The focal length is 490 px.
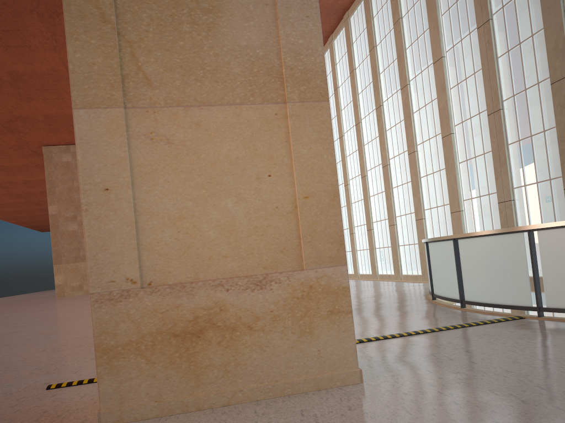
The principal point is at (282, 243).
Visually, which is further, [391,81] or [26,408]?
[391,81]

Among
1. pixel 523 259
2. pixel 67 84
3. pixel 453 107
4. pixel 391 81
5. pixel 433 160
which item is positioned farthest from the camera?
pixel 67 84

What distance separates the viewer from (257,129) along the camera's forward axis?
5927 mm

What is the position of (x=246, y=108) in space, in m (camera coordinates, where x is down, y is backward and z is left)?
(-1.63, -5.91, 0.43)

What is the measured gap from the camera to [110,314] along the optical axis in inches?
213

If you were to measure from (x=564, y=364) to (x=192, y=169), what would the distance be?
5.02 metres

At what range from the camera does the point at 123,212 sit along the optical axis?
18.0 feet

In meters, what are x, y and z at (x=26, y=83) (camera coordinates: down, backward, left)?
(-12.46, -38.07, 19.94)

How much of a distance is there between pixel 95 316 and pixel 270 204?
2360mm

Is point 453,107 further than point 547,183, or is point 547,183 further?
point 453,107

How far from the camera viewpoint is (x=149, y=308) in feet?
18.1

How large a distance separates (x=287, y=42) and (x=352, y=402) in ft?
14.2

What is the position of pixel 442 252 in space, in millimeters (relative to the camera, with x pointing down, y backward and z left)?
(232, -12439, -4083)

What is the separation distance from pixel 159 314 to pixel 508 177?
656 inches

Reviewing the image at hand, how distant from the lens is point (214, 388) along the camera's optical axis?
5610mm

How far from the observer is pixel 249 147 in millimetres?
5889

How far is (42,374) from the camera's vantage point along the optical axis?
8.80m

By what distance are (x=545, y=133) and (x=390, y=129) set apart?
11693mm

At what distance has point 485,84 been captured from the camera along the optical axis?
19.3 meters

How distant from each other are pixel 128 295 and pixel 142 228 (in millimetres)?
773

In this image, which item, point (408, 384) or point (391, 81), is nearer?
point (408, 384)

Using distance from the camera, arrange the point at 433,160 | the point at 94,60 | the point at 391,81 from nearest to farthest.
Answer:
the point at 94,60
the point at 433,160
the point at 391,81

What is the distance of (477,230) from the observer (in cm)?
2089
